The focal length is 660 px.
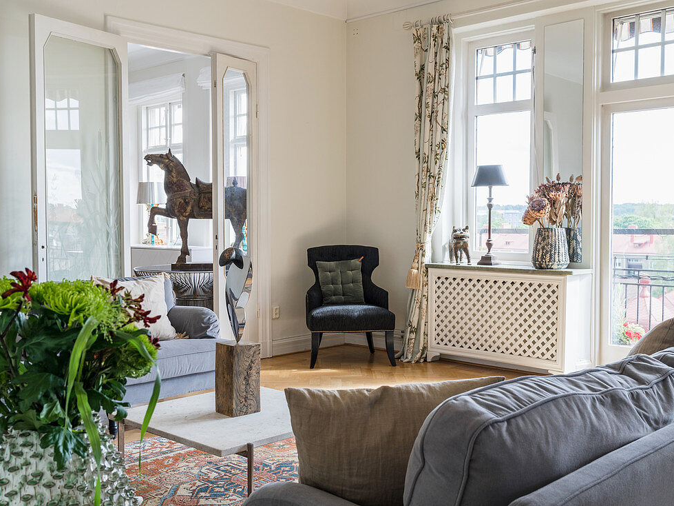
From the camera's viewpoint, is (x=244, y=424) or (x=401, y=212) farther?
(x=401, y=212)

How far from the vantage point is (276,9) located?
5.61 m

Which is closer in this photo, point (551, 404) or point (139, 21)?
point (551, 404)

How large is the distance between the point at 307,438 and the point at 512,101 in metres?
4.58

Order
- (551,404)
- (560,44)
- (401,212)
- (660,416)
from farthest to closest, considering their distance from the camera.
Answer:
(401,212) → (560,44) → (660,416) → (551,404)

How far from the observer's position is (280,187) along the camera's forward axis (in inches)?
224

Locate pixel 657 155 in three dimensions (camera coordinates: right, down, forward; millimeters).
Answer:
(2245, -682, 4568)

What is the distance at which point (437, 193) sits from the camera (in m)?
5.39

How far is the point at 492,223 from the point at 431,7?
1890 millimetres

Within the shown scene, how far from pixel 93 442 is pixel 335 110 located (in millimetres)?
5498

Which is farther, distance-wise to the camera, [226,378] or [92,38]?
[92,38]

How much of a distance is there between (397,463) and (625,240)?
4.09m

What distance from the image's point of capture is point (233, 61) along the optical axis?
521 centimetres

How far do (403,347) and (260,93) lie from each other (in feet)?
8.03

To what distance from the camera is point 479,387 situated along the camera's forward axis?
3.92ft

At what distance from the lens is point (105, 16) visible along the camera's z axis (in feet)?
14.8

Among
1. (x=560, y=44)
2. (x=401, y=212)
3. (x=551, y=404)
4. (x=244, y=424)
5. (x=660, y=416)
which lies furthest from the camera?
(x=401, y=212)

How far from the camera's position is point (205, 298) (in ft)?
18.7

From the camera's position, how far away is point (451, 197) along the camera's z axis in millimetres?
5643

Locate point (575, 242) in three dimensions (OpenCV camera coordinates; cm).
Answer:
(178, -8, 487)

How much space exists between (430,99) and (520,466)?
4746 millimetres

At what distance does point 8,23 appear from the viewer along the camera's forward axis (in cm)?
406

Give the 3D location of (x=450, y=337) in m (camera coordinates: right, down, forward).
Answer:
(0.92, 0.68, 5.30)
